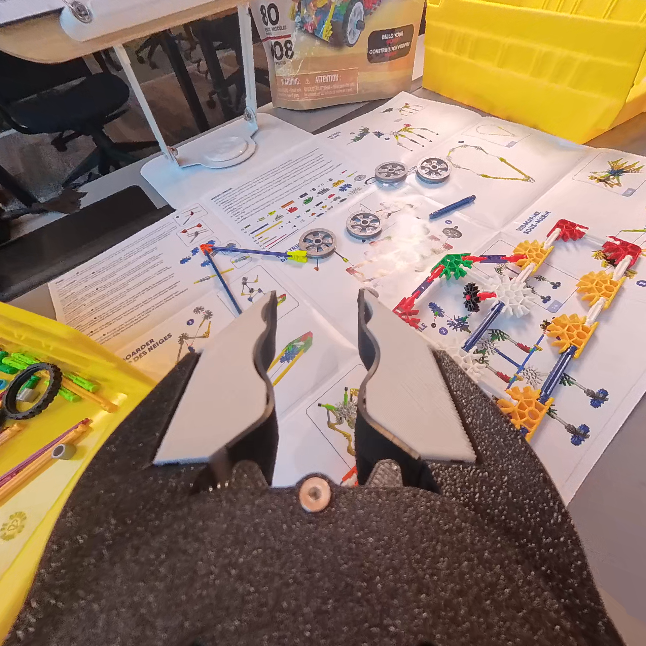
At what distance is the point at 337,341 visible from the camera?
220mm

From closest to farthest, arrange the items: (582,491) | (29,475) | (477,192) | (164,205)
(582,491) → (29,475) → (477,192) → (164,205)

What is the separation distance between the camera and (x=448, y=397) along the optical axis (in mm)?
77

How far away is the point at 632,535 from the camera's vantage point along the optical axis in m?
0.14

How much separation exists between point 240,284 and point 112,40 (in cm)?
23.0

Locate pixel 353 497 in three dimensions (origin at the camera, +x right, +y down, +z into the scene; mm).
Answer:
(6, 33, 52)

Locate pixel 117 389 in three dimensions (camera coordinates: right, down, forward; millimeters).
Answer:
(-158, 51, 209)

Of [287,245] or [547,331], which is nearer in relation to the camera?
[547,331]

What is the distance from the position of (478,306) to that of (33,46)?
0.40 metres

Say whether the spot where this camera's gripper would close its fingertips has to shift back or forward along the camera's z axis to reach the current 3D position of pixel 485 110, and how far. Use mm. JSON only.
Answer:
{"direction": "forward", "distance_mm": 230}

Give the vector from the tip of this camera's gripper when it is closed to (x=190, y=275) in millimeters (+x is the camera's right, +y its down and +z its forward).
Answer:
(-133, -33, 119)

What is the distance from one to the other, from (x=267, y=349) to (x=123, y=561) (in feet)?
0.21

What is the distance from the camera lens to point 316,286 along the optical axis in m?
0.25

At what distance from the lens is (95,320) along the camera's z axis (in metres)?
0.25

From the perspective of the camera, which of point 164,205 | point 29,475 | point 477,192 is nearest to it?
point 29,475

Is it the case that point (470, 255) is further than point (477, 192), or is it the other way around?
point (477, 192)

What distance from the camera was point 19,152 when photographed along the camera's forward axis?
2130mm

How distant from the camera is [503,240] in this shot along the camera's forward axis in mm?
257

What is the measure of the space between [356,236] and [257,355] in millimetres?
218

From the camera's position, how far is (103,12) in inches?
8.26

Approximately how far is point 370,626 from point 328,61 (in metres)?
0.56

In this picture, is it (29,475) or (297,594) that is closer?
(297,594)

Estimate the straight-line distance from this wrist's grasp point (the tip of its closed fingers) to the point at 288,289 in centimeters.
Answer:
10.7

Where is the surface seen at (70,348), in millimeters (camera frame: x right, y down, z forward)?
(-135, 14, 145)

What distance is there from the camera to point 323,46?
1.265 feet

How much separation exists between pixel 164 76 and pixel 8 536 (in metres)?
3.90

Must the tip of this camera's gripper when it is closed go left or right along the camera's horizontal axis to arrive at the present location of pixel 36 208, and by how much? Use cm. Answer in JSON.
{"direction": "left", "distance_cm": 38.1}
